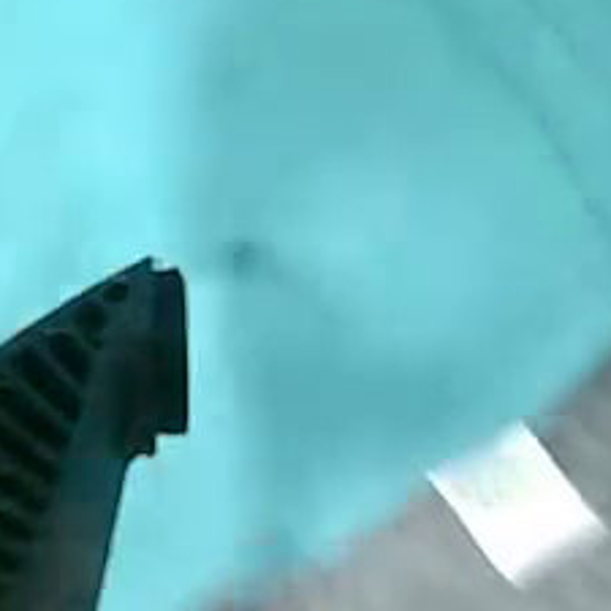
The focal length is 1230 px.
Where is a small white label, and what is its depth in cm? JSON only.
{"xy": [520, 506], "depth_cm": 15.6}
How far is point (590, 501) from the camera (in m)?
0.154
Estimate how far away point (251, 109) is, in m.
0.137
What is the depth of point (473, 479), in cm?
15.6
